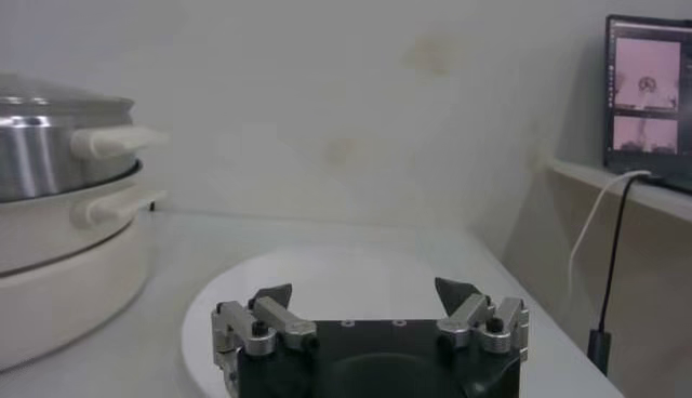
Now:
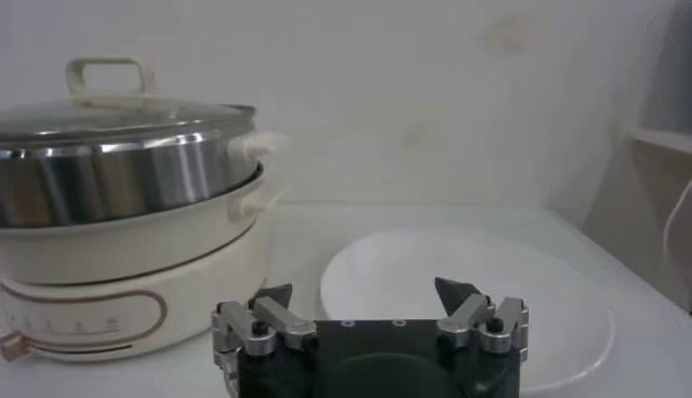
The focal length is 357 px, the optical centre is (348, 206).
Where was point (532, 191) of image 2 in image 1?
[455, 216]
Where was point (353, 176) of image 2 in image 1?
[272, 189]
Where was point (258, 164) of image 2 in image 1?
[137, 162]
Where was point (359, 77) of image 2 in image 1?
[282, 85]
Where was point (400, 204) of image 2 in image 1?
[321, 222]
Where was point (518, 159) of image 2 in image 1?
[442, 183]
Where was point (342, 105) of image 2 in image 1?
[263, 112]
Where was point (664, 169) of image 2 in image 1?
[577, 202]
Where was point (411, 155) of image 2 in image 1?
[334, 170]
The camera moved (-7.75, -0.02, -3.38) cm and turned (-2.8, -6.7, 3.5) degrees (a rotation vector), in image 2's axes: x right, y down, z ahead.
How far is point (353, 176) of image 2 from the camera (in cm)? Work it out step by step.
Same point in image 1: (272, 189)
Lens distortion: small
Without the rotation = (272, 189) rotated by (2.8, 6.7, -3.5) degrees = (313, 175)
Parallax in x = 313 - 353 = -40 px
Pixels from centre = 313 - 348 = -35 px
Depth = (focal length · move right - pixels from centre · move ahead) / parallax = (357 · (-7.75) - (-35) · (-3.38)) / (-40) = (-2766.75 - 118.3) / (-40) = -2885.05 / (-40) = 72.1 cm
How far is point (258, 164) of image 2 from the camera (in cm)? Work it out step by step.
Same point in image 1: (137, 162)
Lens distortion: small
Without the rotation = (137, 162) rotated by (2.8, 6.7, -3.5) degrees = (186, 158)
Parallax in x = 186 - 258 = -72 px
Pixels from centre = 186 - 348 = -162 px
Depth = (focal length · move right - pixels from centre · move ahead) / parallax = (357 · (-7.75) - (-162) · (-3.38)) / (-72) = (-2766.75 - 547.56) / (-72) = -3314.31 / (-72) = 46.0 cm
